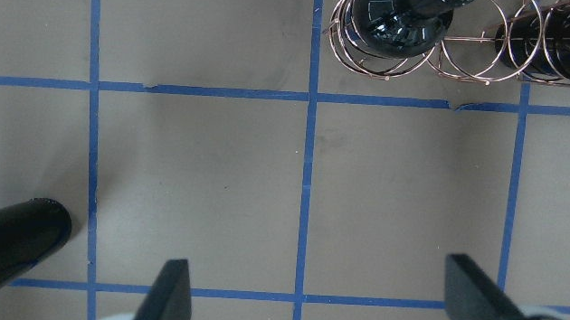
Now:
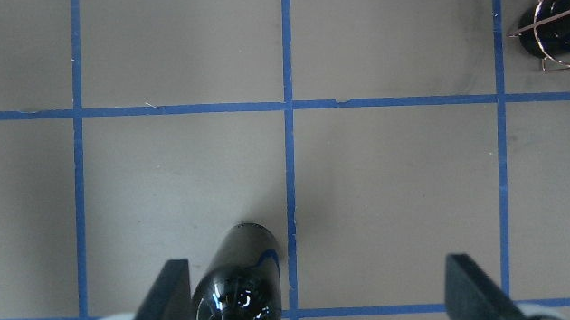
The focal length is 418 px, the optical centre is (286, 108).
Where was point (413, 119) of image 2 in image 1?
[221, 111]
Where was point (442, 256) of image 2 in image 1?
[240, 246]
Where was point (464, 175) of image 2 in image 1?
[268, 171]
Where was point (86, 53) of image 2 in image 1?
out of view
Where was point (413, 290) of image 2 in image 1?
[209, 276]
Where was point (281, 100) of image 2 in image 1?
[87, 80]
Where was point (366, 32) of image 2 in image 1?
[179, 16]
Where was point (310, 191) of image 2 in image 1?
[112, 172]
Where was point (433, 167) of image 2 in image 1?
[238, 160]
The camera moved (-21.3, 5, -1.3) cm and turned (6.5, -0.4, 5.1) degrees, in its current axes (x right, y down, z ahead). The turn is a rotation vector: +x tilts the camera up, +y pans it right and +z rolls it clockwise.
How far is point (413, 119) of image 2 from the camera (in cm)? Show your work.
Match in image 1: (221, 111)
Lens distortion: small
With the camera's turn undone = (221, 111) rotated by (-6.5, 0.4, -5.1) degrees = (226, 164)
Shift in x = 226 - 413 = -187 px
Pixels from centre = 226 - 286 = -60 px
Depth = (focal length * move right - pixels from centre * move ahead) / shift = (418 * (-21.3) - (-60) * (-1.3)) / (-187) = (-8903.4 - 78) / (-187) = -8981.4 / (-187) = 48.0 cm
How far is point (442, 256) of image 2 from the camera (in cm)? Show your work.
Match in image 1: (240, 246)
Lens distortion: small
With the camera's turn undone = (240, 246) rotated by (-6.5, 0.4, -5.1) degrees = (256, 304)
Shift in x = 256 - 442 = -186 px
Pixels from centre = 256 - 286 = -30 px
Depth = (focal length * move right - pixels from centre * move ahead) / shift = (418 * (-21.3) - (-30) * (-1.3)) / (-186) = (-8903.4 - 39) / (-186) = -8942.4 / (-186) = 48.1 cm
